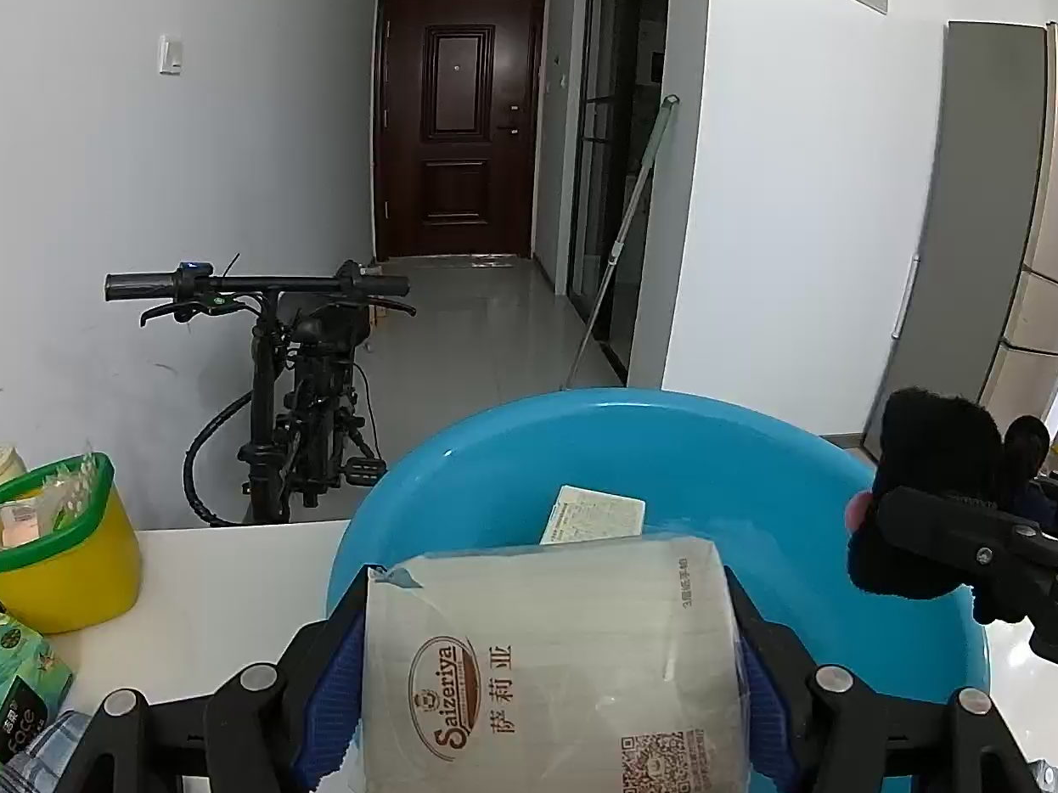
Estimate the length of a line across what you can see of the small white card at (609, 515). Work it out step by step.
Physical span ≈ 6.1 cm
Endpoints: (549, 515), (644, 515)
Span in pixels = 644 - 549 = 95 px
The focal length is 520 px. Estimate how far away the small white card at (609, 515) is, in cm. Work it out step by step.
Depth = focal length · physical span / span in pixels = 520 · 6.1 / 95 = 33.4 cm
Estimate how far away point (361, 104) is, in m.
2.790
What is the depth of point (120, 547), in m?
0.274
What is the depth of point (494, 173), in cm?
357.3
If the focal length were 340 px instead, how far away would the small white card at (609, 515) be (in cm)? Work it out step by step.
Depth = focal length · physical span / span in pixels = 340 · 6.1 / 95 = 21.8 cm
